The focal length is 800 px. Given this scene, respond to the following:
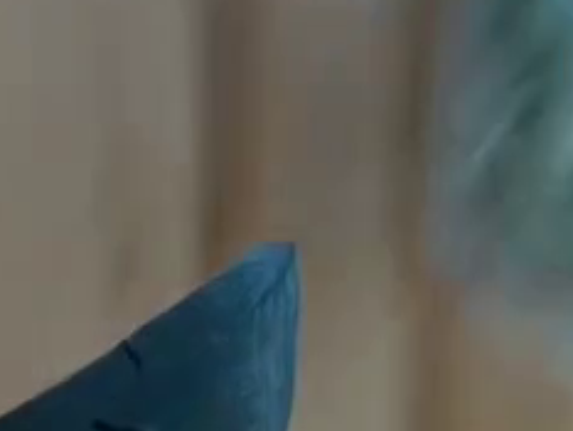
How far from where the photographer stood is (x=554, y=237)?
17.9cm

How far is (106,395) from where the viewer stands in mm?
70

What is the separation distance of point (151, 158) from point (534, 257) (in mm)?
88

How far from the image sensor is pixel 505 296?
18.1 cm

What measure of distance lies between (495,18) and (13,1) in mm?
105

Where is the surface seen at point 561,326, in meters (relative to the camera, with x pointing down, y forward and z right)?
(0.026, 0.181, 0.064)

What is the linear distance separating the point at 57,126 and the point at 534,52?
0.11 m

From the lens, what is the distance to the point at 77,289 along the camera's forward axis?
0.594 feet

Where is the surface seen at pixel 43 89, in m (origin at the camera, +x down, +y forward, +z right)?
(-0.027, 0.177, -0.051)

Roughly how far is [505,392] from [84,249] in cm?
9.9

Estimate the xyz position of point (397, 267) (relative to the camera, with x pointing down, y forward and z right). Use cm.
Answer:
(1.1, 18.0, 2.5)

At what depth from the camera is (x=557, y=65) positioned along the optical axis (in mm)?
175

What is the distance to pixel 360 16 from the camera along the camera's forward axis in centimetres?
17.5

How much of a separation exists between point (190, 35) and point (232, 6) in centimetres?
1.1

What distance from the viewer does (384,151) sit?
0.583 ft

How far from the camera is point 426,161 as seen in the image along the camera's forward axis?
0.583 ft

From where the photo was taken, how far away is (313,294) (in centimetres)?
18.1

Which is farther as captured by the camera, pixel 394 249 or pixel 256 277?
pixel 394 249

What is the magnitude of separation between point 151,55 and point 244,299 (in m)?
0.10
